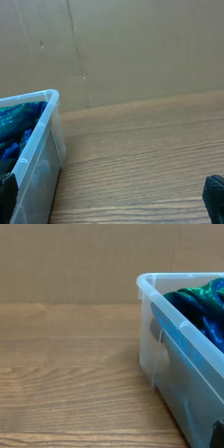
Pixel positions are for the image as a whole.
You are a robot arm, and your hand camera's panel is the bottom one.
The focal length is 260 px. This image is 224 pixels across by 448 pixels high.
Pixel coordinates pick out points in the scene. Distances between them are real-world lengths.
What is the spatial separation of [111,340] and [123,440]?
21.7 centimetres

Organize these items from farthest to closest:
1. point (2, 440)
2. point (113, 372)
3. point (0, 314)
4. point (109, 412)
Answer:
point (0, 314)
point (113, 372)
point (109, 412)
point (2, 440)

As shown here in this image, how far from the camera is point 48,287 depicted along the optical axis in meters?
0.590

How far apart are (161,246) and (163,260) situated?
32mm

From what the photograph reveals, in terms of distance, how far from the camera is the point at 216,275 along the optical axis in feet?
1.347

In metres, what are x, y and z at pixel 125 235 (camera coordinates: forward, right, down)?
(0.563, 0.028, -0.214)

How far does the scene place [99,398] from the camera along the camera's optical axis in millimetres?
345

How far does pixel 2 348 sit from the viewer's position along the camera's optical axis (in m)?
0.426

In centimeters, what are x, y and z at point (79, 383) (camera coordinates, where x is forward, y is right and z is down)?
(36.9, -4.6, 6.7)

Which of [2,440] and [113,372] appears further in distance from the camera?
[113,372]

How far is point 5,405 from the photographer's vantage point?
1.038ft

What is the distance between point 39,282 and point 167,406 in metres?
0.396

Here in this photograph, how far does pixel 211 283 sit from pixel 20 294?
426 mm

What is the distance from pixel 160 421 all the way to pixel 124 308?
0.332 meters

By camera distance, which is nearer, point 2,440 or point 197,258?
point 2,440

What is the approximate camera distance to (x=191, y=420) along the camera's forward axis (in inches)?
11.05

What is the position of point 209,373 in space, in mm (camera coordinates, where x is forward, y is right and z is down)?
(219, 78, 31)

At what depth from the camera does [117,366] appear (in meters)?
0.411

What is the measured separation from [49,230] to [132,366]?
334 mm

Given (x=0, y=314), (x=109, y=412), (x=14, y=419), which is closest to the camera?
(x=14, y=419)

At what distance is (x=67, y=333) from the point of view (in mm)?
488

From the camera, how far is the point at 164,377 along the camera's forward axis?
34.0 cm

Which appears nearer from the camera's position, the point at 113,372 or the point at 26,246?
the point at 113,372
